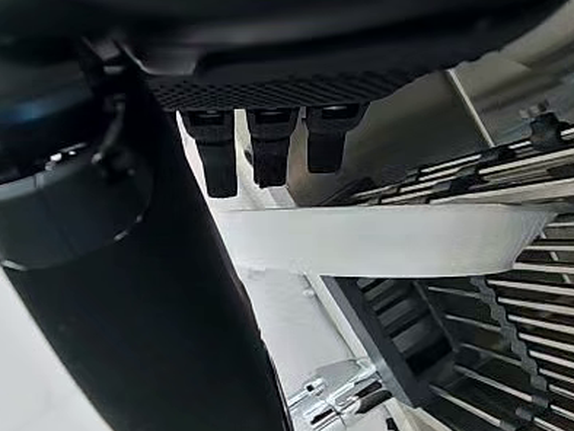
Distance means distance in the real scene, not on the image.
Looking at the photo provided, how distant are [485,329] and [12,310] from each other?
0.495 m

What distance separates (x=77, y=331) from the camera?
6.3 centimetres

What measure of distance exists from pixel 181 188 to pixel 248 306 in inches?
1.15

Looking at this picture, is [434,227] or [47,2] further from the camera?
[434,227]

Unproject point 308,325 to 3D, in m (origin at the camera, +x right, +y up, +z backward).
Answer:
(0.025, -0.139, -0.562)

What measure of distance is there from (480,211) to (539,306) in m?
0.149

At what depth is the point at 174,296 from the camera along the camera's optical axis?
0.066 meters

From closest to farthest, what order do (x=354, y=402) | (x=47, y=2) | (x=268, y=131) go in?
1. (x=47, y=2)
2. (x=268, y=131)
3. (x=354, y=402)

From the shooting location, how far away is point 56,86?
0.052 m

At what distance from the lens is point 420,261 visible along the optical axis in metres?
0.204

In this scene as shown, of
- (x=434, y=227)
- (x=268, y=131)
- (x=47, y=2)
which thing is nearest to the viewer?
(x=47, y=2)

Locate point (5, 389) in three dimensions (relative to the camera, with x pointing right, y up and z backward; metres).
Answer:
(-0.335, -0.208, -0.478)

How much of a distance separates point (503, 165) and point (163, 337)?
0.203 m

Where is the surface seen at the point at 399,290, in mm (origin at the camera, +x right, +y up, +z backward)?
(100, -69, -422)

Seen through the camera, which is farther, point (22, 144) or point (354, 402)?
point (354, 402)

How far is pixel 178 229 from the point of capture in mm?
66

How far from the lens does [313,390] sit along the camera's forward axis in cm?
46.5

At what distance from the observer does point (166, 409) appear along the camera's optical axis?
0.237 feet

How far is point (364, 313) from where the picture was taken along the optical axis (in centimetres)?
41.3

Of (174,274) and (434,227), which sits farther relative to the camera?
(434,227)

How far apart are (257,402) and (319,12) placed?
6.6 centimetres

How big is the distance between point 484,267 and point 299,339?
379mm

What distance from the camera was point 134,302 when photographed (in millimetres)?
63
